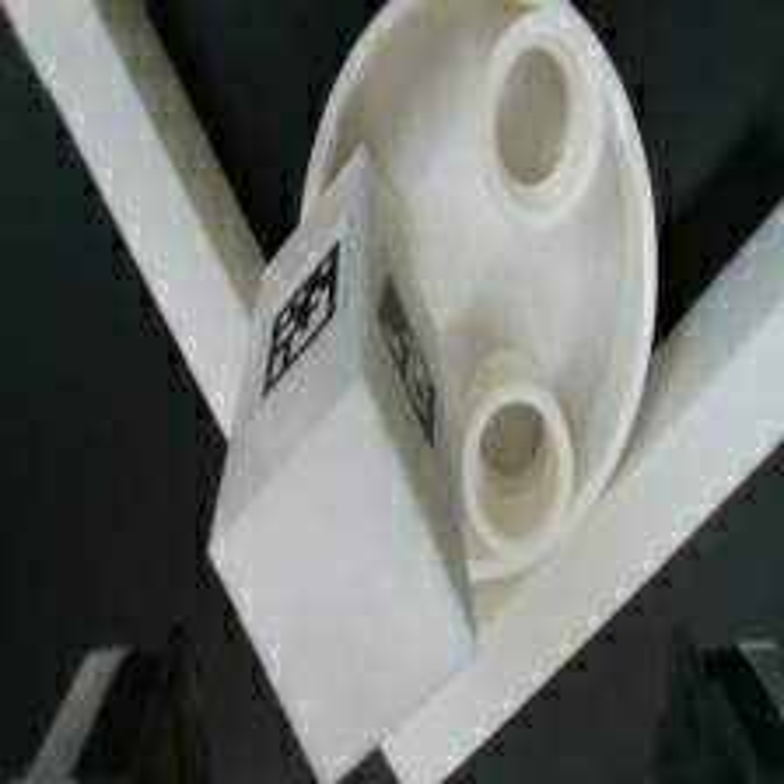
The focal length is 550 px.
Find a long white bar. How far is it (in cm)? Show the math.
Location: (106, 71)
Edge pixels: (118, 215), (218, 165)
Apparent size = sqrt((218 - 118)^2 + (215 - 165)^2) = 112 px
Real size: about 3.2 cm
Depth = focal length * real size / apparent size = 550 * 3.2 / 112 = 15.7 cm
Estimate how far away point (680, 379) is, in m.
0.164
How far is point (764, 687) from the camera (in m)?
0.071
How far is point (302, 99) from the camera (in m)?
0.179
